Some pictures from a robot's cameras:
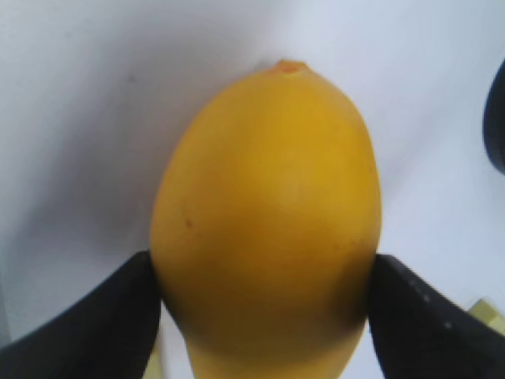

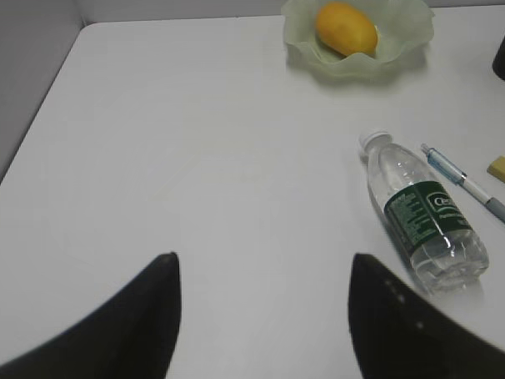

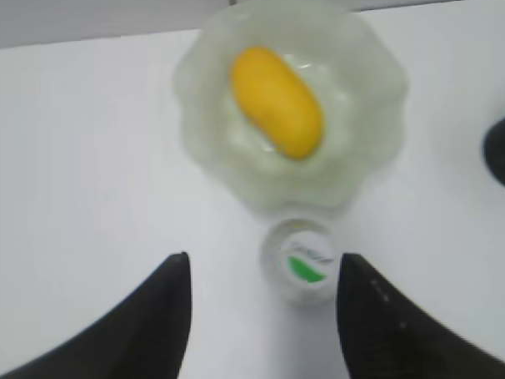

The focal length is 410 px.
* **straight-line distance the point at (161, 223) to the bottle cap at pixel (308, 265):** 14.7 cm
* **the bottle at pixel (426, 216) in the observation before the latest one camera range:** 35.4 cm
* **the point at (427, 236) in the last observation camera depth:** 39.3 cm
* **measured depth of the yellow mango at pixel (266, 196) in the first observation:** 9.0 cm
